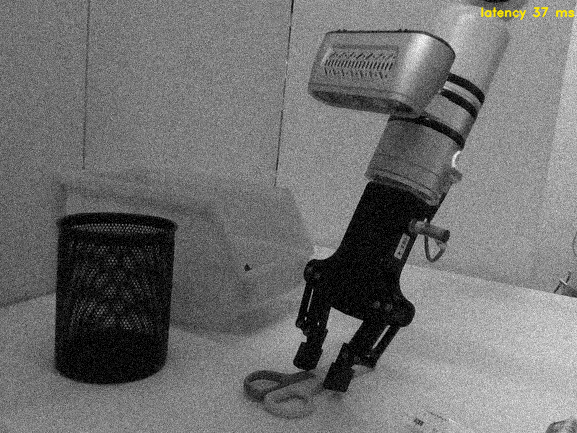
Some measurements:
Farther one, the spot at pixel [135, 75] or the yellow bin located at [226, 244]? The spot at pixel [135, 75].
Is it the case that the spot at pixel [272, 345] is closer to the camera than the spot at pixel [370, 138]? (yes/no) Yes.
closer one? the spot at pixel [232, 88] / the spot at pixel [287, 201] The spot at pixel [287, 201].
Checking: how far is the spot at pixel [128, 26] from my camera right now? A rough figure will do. Approx. 58 centimetres.
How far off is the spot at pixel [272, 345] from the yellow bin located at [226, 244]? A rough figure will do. Approx. 10 centimetres.
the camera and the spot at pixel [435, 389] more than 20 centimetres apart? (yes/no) Yes.
